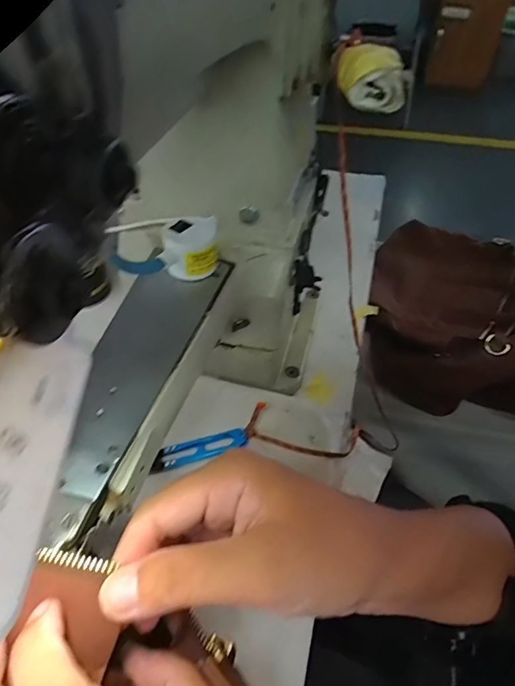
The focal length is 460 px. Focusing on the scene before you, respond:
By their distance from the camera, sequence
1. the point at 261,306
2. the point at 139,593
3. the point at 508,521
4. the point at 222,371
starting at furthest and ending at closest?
the point at 222,371, the point at 261,306, the point at 508,521, the point at 139,593

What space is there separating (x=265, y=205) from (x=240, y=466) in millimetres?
202

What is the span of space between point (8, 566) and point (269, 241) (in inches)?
11.60

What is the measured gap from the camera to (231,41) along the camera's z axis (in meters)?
0.229

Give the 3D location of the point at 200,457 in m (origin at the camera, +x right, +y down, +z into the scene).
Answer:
(-0.047, 0.094, 0.377)

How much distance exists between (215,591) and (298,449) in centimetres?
21.1

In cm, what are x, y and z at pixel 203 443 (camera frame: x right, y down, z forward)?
(-4.6, 8.5, 38.5)

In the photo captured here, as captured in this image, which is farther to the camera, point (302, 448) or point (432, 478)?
point (432, 478)

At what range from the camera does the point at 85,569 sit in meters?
0.190

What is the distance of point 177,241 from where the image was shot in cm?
31.0

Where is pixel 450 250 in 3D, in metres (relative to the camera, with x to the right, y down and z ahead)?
(0.336, -0.161, 0.796)

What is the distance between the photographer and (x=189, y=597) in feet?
0.573

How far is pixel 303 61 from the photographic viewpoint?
29.0 centimetres

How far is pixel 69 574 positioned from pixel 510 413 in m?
0.667

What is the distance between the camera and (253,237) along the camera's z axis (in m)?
0.354

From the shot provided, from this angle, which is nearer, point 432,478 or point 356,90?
point 356,90

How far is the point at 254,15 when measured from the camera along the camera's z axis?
0.762 feet

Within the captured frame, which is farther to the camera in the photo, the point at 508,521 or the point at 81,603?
the point at 508,521

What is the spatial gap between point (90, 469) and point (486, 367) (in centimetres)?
55.2

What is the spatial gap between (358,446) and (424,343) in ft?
0.964

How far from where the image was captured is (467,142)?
2531 millimetres

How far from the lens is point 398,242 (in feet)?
2.676

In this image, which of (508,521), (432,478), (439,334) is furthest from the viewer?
(432,478)
